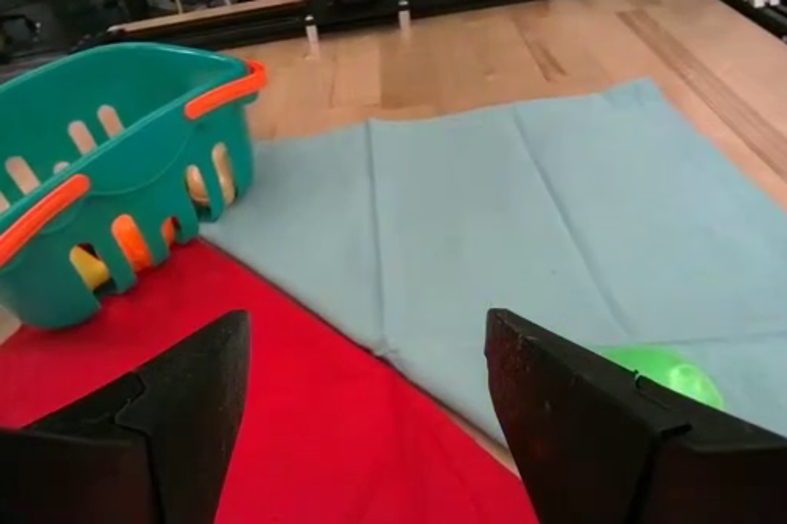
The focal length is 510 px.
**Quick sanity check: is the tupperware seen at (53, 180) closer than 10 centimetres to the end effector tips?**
no

